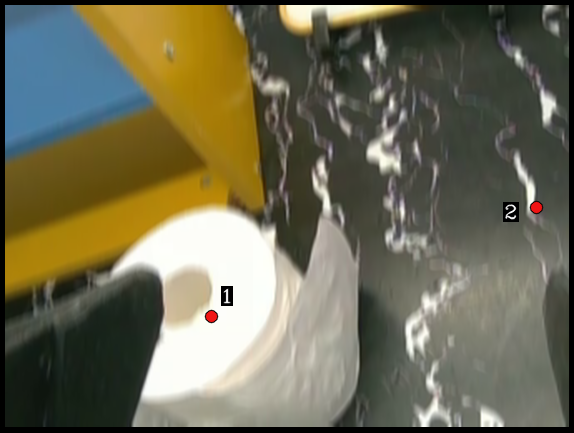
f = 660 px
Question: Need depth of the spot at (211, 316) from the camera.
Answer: roughly 35.2 cm

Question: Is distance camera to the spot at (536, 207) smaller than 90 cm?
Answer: yes

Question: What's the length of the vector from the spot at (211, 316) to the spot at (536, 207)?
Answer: roughly 22.1 cm

